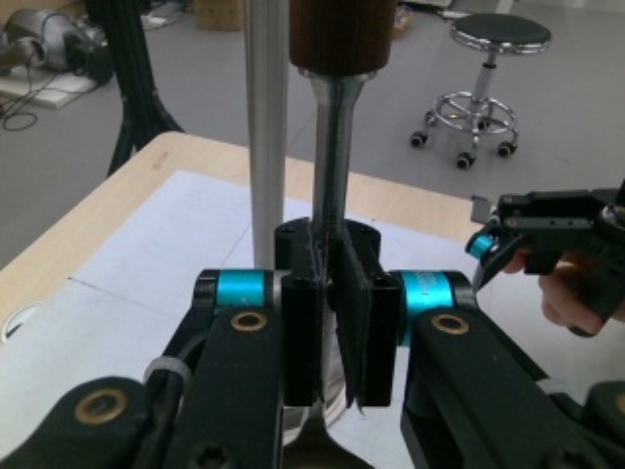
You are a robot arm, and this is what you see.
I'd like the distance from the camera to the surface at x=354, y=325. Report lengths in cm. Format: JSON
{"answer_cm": 8.2}
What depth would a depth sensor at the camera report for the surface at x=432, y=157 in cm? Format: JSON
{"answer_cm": 171.2}
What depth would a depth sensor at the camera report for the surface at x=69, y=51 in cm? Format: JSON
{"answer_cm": 199.2}
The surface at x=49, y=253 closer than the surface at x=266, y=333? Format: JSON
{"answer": false}
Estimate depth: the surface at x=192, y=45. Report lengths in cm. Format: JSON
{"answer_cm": 243.3}
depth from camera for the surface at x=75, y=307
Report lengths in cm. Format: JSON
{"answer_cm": 37.1}
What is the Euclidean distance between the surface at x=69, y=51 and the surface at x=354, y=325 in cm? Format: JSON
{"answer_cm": 243.9}
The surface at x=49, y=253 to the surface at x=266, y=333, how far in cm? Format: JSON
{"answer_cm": 46.7}
